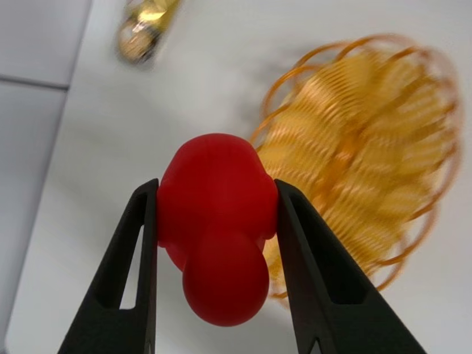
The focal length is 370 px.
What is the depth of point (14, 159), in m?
0.377
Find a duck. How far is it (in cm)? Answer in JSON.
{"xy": [218, 227], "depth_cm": 10.1}
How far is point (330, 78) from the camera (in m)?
0.238
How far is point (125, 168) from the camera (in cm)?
36.9
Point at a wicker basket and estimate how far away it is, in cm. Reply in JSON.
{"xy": [368, 165], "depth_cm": 25.3}
